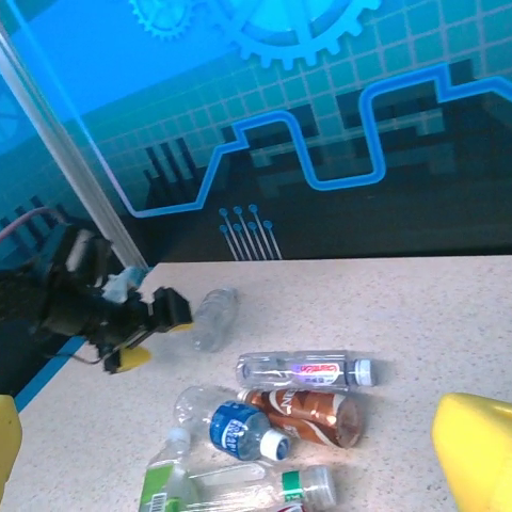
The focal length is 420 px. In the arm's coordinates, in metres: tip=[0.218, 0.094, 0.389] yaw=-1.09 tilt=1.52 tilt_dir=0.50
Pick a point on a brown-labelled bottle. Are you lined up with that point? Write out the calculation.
Brown-labelled bottle: pixel (321, 418)
Spot straight below the gripper: below the picture
Error right in the picture ≈ -0.017 m
Error up in the picture ≈ 0.249 m
Picture right, in the arm's axes = (cos(yaw), sin(yaw)) = (cos(-1.09), sin(-1.09)) = (0.462, -0.887)
Picture up, in the arm's axes = (-sin(yaw), cos(yaw)) = (0.887, 0.462)
Move = error right × picture right + error up × picture up = -0.017 × (0.462, -0.887) + 0.249 × (0.887, 0.462) = (0.213, 0.130) m
New position = tip + move = (0.218, 0.094) + (0.213, 0.130) = (0.431, 0.224) m
Length of the move = √(0.213² + 0.130²) = 0.250 m
Lined up (within 0.02 m)? 0.250 ≥ 0.02, so no
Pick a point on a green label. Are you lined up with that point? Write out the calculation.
Green label: pixel (293, 491)
Spot straight below the gripper: below the picture
Error right in the picture ≈ -0.063 m
Error up in the picture ≈ 0.185 m
Picture right, in the arm's axes = (cos(yaw), sin(yaw)) = (cos(-1.09), sin(-1.09)) = (0.462, -0.887)
Picture up, in the arm's axes = (-sin(yaw), cos(yaw)) = (0.887, 0.462)
Move = error right × picture right + error up × picture up = -0.063 × (0.462, -0.887) + 0.185 × (0.887, 0.462) = (0.135, 0.141) m
New position = tip + move = (0.218, 0.094) + (0.135, 0.141) = (0.353, 0.235) m
Length of the move = √(0.135² + 0.141²) = 0.195 m
Lined up (within 0.02 m)? 0.195 ≥ 0.02, so no
